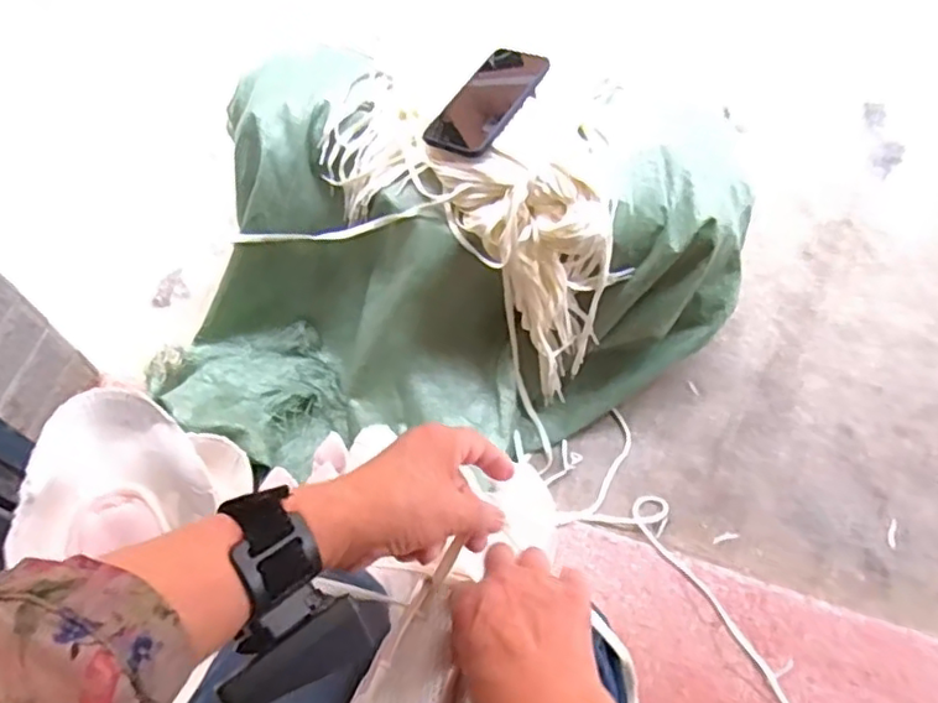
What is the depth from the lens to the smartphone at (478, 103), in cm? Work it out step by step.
Edges: (530, 53), (445, 150)
True size parallel to the image plane ≈ 15.0 cm
Size in pixels = √((530 - 445)² + (150 - 53)²) = 129 px
Focal length ≈ 730 px
Distance = focal length · true size / size in pixels = 730 · 15.0 / 129 = 84.9 cm
